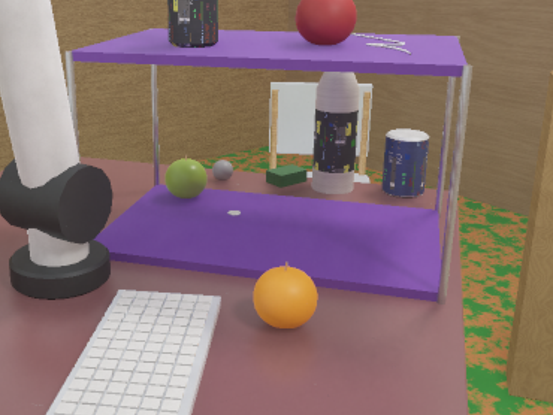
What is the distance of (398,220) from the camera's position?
1121 mm

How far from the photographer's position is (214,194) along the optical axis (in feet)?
3.965

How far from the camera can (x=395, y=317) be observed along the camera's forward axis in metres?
0.852

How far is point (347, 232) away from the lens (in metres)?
1.066

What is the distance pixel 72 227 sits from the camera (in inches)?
32.76

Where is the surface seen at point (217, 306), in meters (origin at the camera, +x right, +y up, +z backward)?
(-0.071, -0.118, -0.828)

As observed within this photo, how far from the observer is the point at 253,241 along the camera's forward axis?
1021 mm

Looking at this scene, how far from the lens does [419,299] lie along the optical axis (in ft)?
2.943

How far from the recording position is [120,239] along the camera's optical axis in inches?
39.69

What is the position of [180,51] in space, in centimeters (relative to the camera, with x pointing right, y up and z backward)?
(-12.5, 20.3, -88.3)

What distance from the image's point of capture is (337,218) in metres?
1.118
